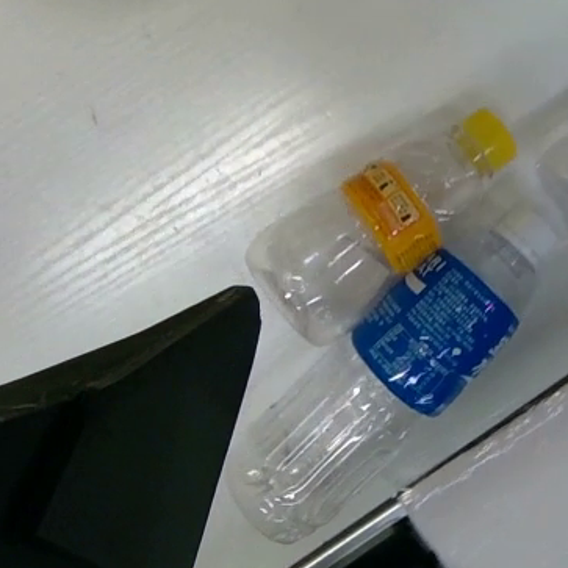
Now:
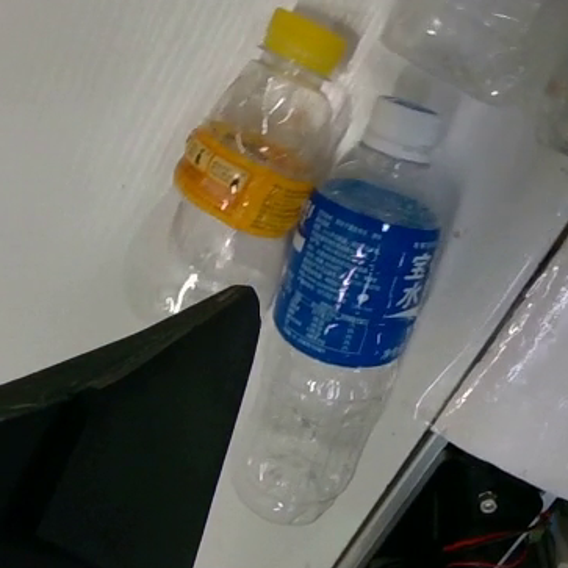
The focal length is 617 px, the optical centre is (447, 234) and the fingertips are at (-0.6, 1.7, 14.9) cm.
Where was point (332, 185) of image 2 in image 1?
[464, 252]
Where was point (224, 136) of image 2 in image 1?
[408, 180]
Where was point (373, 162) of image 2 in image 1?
[500, 248]
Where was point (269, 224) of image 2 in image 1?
[406, 261]
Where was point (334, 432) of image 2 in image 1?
[358, 461]
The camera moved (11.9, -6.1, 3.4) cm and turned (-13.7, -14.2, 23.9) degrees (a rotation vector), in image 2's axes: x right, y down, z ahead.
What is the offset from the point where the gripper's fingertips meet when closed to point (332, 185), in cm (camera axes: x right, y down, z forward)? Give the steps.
Same point in image 1: (464, 252)
Lens distortion: small
Without the rotation = (464, 252) rotated by (13.7, 14.2, -23.9) degrees = (594, 62)
Disparity in x = 594 - 332 = 262 px
Pixels from centre = 594 - 447 = 147 px
Depth = (focal length * move right - pixels from centre * move ahead) / disparity = (617 * 11.9 - 147 * 3.4) / 262 = (7342.3 - 499.8) / 262 = 6842.5 / 262 = 26.1 cm
Right of the camera = (x - centre x) * depth / focal length = (332 - 447) * 26.1 / 617 = -4.9 cm
Down from the camera = (y - centre y) * depth / focal length = (185 - 234) * 26.1 / 617 = -2.1 cm
Offset = (right, down, depth) - fingertips = (-4.9, -2.1, 26.1) - (-0.6, 1.7, 14.9) = (-4.3, -3.8, 11.2) cm
Between the fingers? no
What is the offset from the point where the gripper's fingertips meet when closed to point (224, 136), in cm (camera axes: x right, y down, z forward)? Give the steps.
Same point in image 1: (408, 180)
Lens distortion: small
Without the rotation = (408, 180) rotated by (13.7, 14.2, -23.9) degrees = (508, 17)
Disparity in x = 508 - 224 = 284 px
Pixels from centre = 508 - 447 = 61 px
Depth = (focal length * move right - pixels from centre * move ahead) / disparity = (617 * 11.9 - 61 * 3.4) / 284 = (7342.3 - 207.4) / 284 = 7134.9 / 284 = 25.1 cm
Right of the camera = (x - centre x) * depth / focal length = (224 - 447) * 25.1 / 617 = -9.1 cm
Down from the camera = (y - centre y) * depth / focal length = (136 - 234) * 25.1 / 617 = -4.0 cm
Offset = (right, down, depth) - fingertips = (-9.1, -4.0, 25.1) - (-0.6, 1.7, 14.9) = (-8.5, -5.7, 10.2) cm
Between the fingers? no
